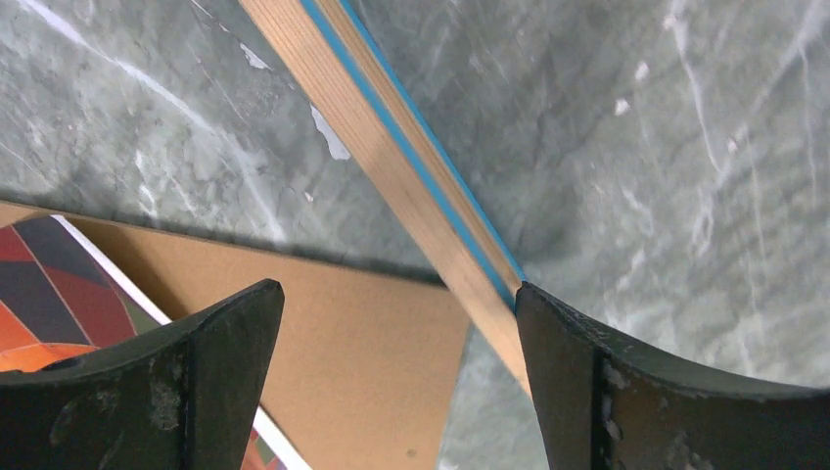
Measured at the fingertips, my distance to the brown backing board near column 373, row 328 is 0.047 metres.
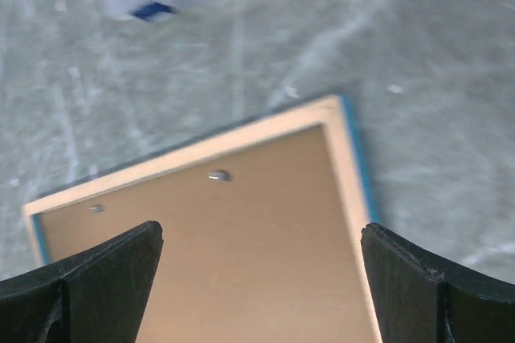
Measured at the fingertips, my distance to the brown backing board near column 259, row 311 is 0.187 metres.
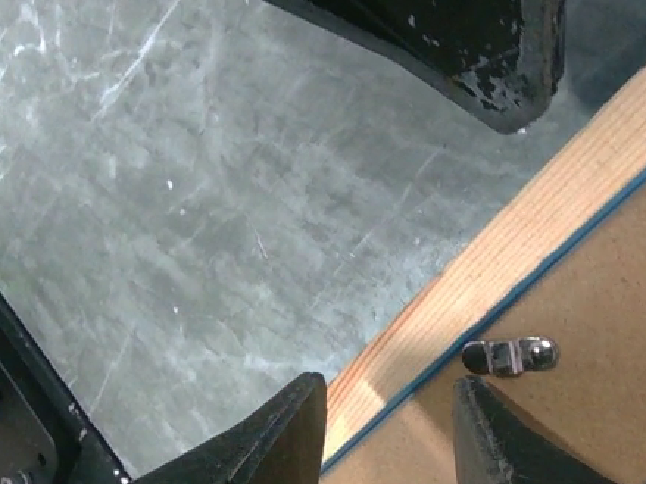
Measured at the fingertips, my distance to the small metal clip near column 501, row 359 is 0.027 metres.
